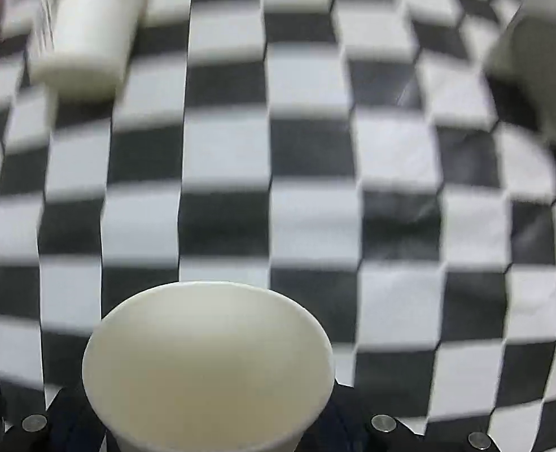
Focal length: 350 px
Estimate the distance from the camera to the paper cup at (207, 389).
Roughly 8.0 cm
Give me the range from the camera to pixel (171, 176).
Roughly 17.3 cm
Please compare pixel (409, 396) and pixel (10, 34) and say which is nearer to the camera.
Pixel (409, 396)
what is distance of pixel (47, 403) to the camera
Roughly 15.6 cm
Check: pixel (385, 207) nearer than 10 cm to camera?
No
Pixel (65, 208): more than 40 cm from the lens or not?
No
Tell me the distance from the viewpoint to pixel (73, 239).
Roughly 17.0 cm
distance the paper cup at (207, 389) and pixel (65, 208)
Roughly 14.9 cm
